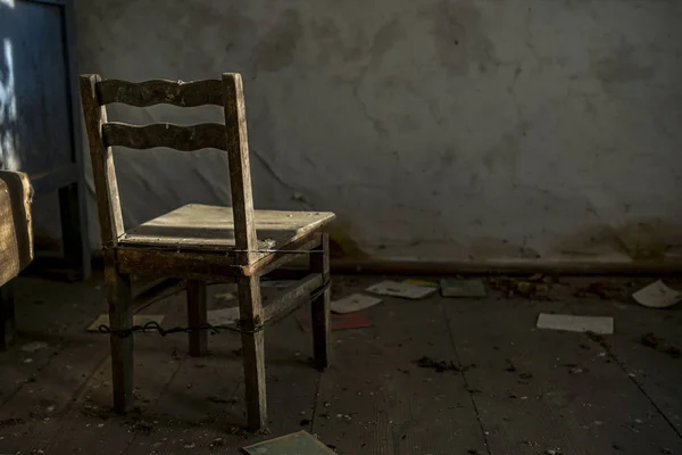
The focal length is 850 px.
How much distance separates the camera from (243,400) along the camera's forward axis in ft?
8.46

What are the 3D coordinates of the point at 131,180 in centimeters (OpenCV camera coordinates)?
(-97, -22, 392)

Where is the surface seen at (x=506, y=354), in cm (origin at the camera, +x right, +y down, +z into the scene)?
(57, 44, 295)

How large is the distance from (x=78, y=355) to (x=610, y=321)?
1.97 meters

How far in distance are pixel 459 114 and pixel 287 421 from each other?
1810 mm

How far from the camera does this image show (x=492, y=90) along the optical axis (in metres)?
3.70

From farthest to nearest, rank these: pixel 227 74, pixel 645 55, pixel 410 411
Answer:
1. pixel 645 55
2. pixel 410 411
3. pixel 227 74

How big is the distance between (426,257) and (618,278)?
0.86 meters

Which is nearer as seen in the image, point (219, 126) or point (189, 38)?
point (219, 126)

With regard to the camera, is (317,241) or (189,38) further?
(189,38)

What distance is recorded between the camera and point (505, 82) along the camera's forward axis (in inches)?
145

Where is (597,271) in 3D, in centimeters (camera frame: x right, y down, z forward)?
(115, 20, 382)

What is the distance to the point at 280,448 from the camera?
224cm

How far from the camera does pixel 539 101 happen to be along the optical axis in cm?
369

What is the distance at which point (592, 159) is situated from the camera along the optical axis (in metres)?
3.73

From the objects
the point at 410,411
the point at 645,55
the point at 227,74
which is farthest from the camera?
the point at 645,55

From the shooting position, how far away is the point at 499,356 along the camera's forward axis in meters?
2.93

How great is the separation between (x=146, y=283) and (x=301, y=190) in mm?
817

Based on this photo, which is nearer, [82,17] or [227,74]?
[227,74]

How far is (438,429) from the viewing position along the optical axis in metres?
2.37

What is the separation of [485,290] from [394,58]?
1082mm

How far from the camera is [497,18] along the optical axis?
362cm

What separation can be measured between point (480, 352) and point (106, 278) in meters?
1.32
